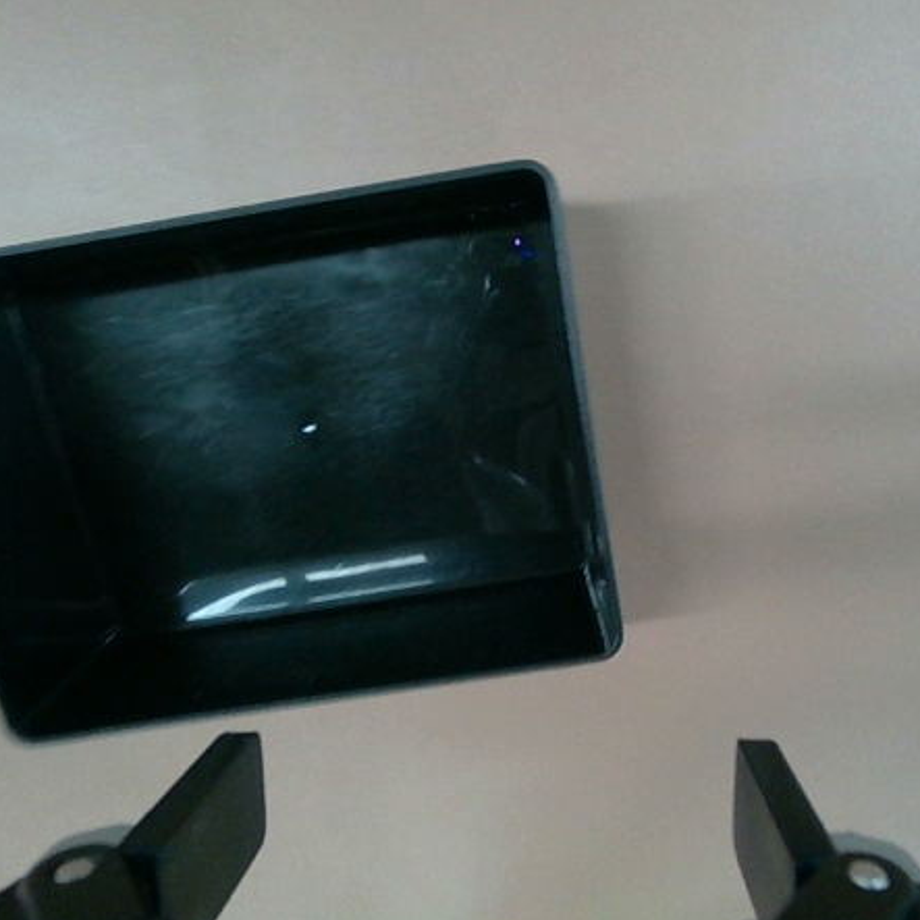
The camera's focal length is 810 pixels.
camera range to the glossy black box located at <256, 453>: 47 cm
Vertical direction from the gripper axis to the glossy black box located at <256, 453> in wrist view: up
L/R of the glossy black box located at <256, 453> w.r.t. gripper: left
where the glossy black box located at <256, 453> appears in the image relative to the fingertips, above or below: above
